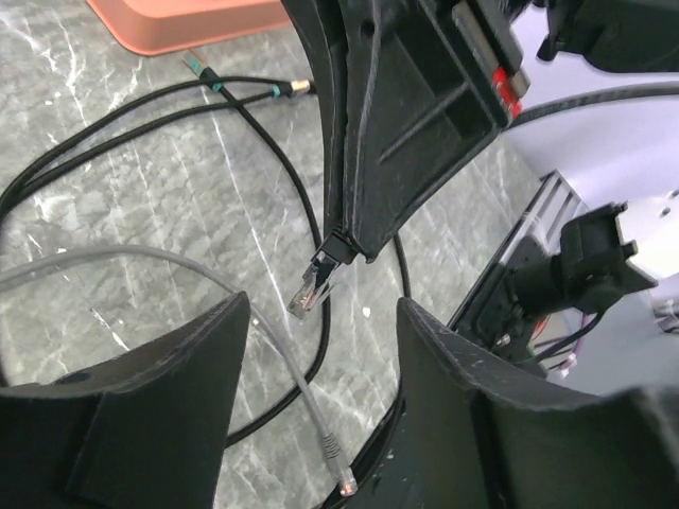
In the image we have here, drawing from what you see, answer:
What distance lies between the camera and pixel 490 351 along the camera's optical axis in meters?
0.44

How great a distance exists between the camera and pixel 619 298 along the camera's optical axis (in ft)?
1.27

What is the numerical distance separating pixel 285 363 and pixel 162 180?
17.6cm

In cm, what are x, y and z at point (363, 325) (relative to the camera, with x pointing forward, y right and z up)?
(37.9, 2.3, -6.2)

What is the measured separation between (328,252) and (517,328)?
1.281ft

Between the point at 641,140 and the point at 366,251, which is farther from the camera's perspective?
the point at 641,140

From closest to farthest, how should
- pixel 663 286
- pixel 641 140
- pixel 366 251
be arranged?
pixel 366 251, pixel 641 140, pixel 663 286

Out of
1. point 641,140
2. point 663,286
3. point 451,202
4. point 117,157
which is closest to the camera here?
point 117,157

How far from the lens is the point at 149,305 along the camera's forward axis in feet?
0.96

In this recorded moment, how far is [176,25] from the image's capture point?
36.4 centimetres

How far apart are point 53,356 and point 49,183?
12.2cm

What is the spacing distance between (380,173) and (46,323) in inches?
9.29

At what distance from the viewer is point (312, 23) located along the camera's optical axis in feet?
0.55

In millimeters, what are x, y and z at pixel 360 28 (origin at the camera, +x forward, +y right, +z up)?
(149, 8, 83)

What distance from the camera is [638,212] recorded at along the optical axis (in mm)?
369

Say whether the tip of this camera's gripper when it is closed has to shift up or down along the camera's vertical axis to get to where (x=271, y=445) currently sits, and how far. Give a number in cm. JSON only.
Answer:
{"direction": "down", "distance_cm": 11.9}

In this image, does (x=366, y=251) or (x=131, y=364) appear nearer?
(x=131, y=364)

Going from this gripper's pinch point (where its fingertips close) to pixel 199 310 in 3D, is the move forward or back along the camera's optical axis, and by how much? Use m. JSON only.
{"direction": "forward", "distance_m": 0.160}

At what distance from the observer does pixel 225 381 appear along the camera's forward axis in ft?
0.40

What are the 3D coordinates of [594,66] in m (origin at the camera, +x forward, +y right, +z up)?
(0.209, 0.131, 0.097)

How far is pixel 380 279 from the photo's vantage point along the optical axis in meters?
0.41

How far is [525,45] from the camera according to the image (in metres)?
0.60

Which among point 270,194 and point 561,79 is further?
point 561,79

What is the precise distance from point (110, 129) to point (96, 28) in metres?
0.10

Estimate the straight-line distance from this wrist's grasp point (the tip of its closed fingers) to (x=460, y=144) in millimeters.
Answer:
86

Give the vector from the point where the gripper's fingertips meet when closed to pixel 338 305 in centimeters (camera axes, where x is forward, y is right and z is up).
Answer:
(22.3, 0.7, -2.6)

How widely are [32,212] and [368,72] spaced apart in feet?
0.83
